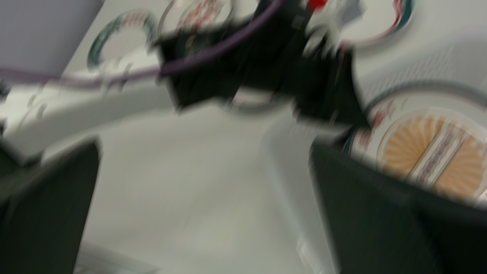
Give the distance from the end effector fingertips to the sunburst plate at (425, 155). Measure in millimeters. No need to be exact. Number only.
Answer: 406
